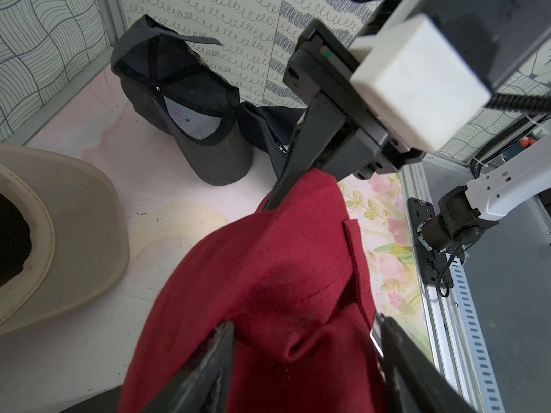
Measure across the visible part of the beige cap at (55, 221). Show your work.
True span ~ 17.4 cm
Edges: (55, 153), (55, 315)
Span in the image = 315 - 153 = 162 px
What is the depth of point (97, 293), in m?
0.279
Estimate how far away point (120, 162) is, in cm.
38.7
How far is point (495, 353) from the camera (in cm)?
44.5
